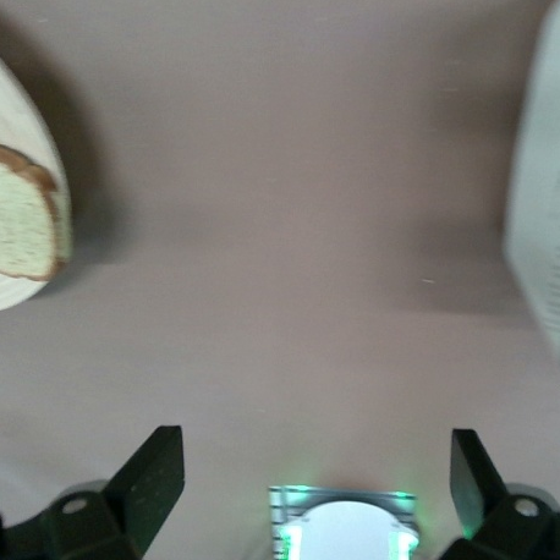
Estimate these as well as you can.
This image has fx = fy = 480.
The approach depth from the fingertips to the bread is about 26 cm.
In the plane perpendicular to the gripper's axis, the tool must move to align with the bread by 28 cm left and 8 cm up.
